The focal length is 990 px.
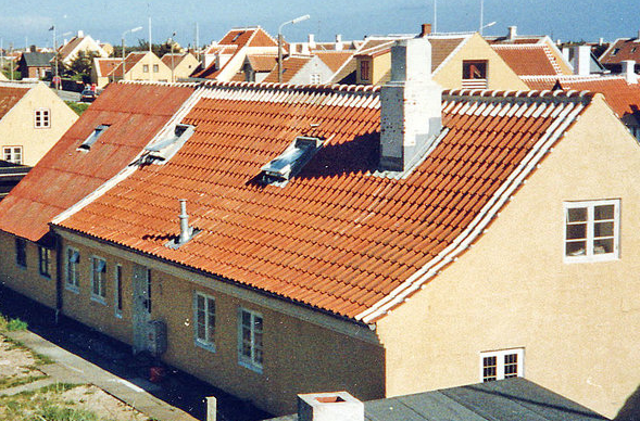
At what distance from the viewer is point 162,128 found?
24305mm

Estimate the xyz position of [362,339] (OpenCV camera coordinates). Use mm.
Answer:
(584, 1805, 14112)

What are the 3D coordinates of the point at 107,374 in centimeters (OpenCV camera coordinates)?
(-423, 326, 1957)

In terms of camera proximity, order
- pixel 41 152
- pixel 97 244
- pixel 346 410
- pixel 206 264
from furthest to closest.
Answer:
pixel 41 152
pixel 97 244
pixel 206 264
pixel 346 410

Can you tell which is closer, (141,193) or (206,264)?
(206,264)

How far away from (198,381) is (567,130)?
27.1 feet

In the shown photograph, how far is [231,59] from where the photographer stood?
2913 inches

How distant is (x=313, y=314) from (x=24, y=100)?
32498 mm

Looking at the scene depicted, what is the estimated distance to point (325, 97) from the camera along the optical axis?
68.2 feet

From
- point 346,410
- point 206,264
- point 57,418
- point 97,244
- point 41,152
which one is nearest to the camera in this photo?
point 346,410

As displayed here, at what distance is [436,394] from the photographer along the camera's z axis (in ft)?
39.4

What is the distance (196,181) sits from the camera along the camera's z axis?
21.2 metres

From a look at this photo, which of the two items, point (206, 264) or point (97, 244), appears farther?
point (97, 244)

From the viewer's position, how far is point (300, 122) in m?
20.7

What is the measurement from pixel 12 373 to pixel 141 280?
3.17 m

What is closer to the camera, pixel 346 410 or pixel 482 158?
pixel 346 410

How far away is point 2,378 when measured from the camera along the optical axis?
19.4 m

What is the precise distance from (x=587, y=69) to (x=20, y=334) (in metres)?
45.8

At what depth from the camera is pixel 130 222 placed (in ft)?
68.2

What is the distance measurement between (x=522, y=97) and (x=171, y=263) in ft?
22.9

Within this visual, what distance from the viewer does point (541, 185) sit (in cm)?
1519

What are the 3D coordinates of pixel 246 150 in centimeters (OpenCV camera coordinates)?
(-159, -130, 2117)

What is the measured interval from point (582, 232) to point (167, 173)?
399 inches
